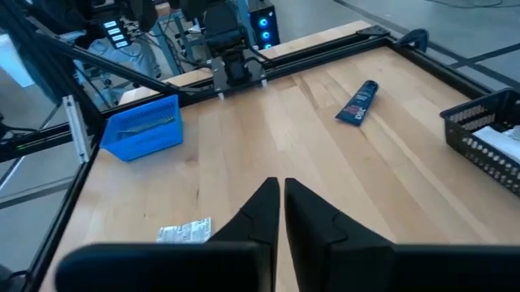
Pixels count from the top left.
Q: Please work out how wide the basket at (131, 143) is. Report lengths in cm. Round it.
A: about 16 centimeters
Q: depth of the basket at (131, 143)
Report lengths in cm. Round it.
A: about 50 centimeters
